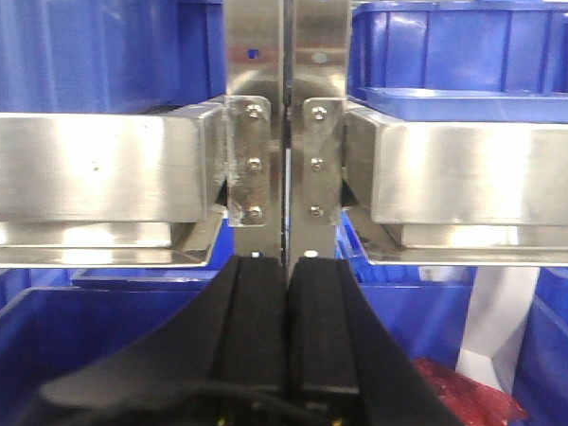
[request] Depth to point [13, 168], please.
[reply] About 28.2 cm
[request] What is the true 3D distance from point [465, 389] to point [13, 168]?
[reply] About 84.2 cm
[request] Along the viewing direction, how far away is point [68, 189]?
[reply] About 28.5 cm
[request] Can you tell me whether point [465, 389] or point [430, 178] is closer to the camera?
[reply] Point [430, 178]
